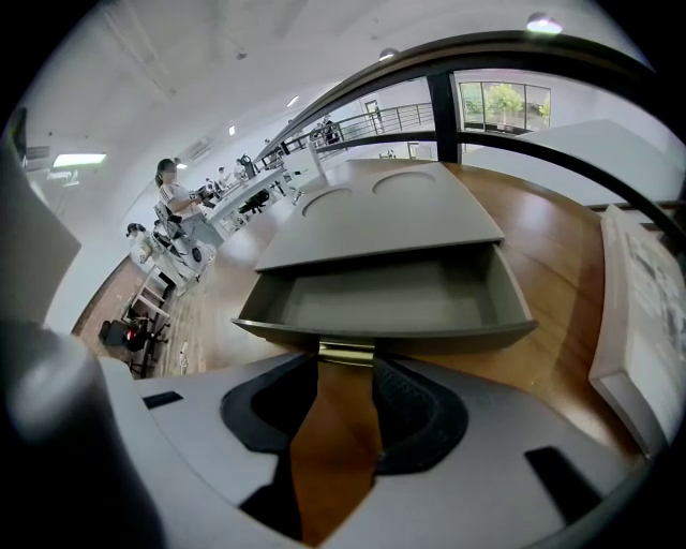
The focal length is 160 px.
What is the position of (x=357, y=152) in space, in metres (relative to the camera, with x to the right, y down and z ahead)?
(0.396, -3.835, 4.418)

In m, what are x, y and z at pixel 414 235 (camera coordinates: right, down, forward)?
(0.055, -0.031, 0.122)

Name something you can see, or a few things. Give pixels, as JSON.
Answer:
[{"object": "small brass handle", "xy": [346, 351]}]

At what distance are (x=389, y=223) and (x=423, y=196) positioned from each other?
0.056 meters

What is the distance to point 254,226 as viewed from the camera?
0.457m

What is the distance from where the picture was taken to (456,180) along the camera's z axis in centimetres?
15.2

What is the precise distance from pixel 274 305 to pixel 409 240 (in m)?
0.164

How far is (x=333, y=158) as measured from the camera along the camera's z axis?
4363 mm

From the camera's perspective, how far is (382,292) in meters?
0.153

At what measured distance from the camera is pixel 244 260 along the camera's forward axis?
13.06 inches

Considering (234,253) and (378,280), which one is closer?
(378,280)

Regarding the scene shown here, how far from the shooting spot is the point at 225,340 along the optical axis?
0.652 feet

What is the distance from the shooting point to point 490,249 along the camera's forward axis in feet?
0.328

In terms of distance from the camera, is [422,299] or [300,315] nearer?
[422,299]

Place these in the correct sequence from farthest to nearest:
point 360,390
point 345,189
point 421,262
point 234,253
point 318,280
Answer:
point 234,253 → point 345,189 → point 318,280 → point 421,262 → point 360,390

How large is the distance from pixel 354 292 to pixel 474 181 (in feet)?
0.979

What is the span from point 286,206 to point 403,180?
381 millimetres

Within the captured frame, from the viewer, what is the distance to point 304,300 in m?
0.180
